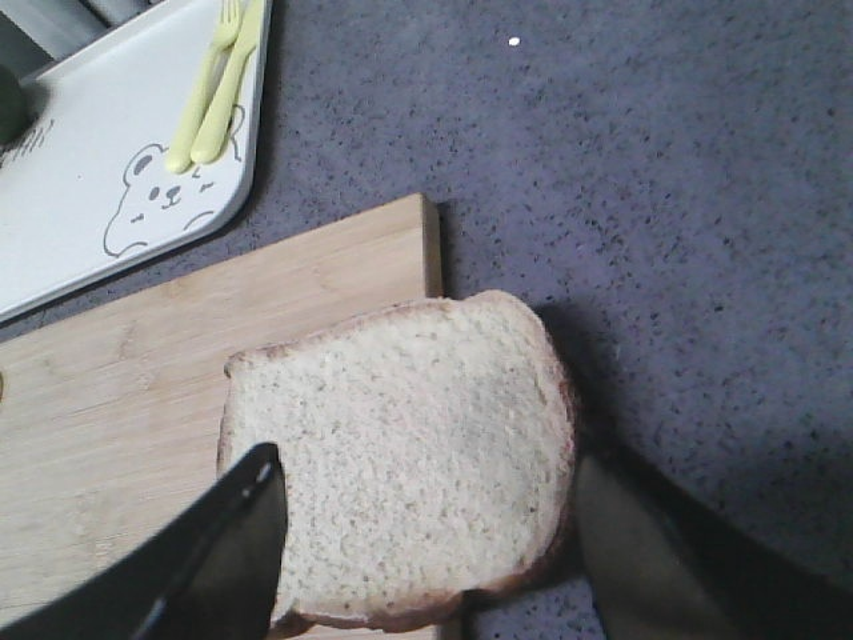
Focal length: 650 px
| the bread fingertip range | 4 in. |
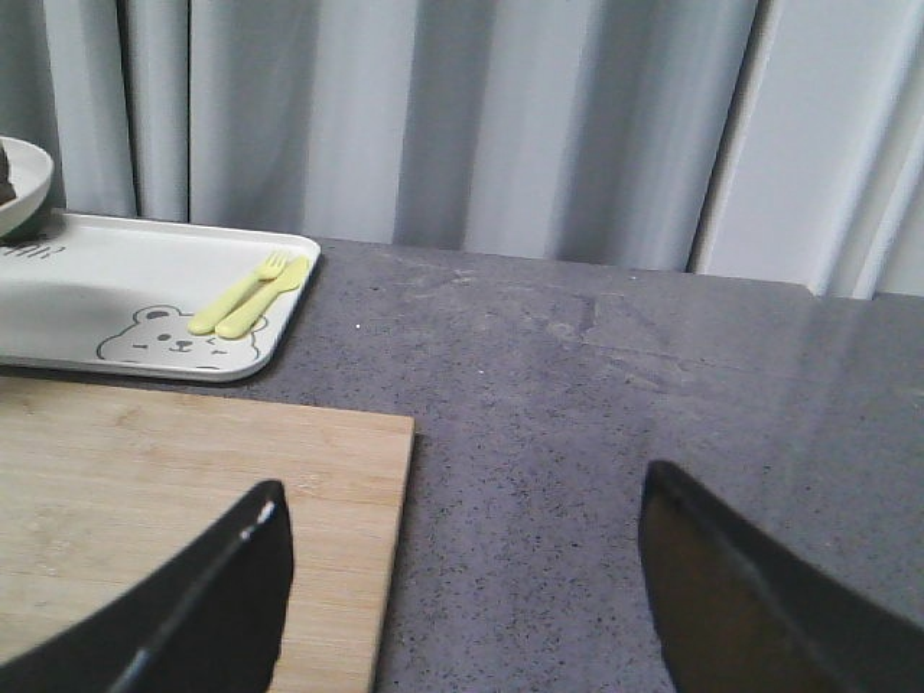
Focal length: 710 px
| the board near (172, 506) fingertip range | 12 in. |
